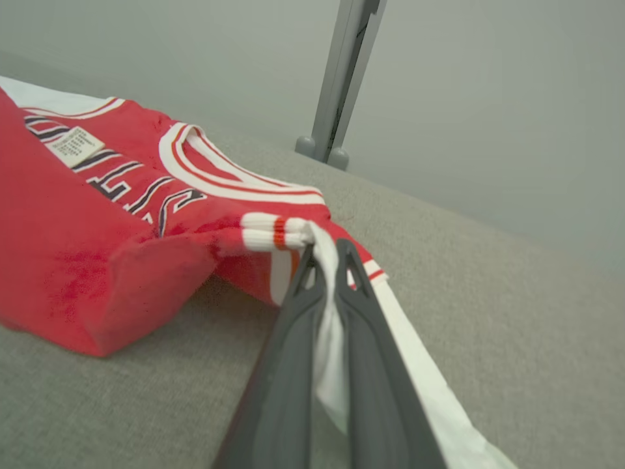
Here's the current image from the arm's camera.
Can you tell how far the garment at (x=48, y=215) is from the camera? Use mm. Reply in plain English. That's 168 millimetres.
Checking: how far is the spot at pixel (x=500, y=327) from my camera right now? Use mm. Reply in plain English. Maybe 210 millimetres.
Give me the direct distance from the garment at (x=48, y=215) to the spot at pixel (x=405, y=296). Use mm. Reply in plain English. I'd say 208 millimetres.
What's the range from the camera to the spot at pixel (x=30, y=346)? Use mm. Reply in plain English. It's 144 millimetres away.
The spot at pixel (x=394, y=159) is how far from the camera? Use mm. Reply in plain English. 587 millimetres.
